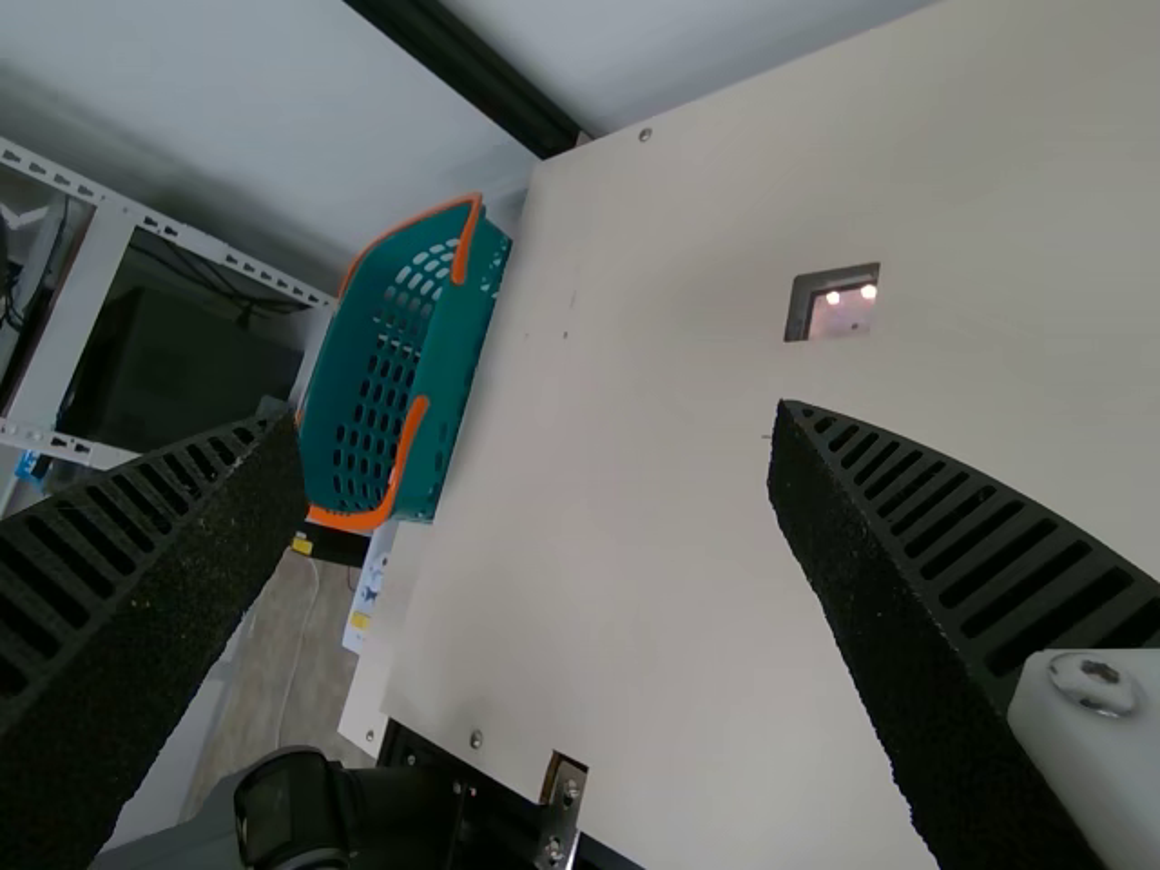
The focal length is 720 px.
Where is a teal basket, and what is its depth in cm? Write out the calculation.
Pixel: (388, 390)
Edge pixels: (349, 529), (441, 207)
Size in pixels = √((441 − 349)² + (529 − 207)²) = 335 px
Actual size ≈ 39.6 cm
Distance from the camera = focal length × actual size ÷ size in pixels = 720 × 39.6 ÷ 335 = 85.1 cm
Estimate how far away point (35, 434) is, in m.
1.018
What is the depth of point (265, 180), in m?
1.141
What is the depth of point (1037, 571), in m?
0.072
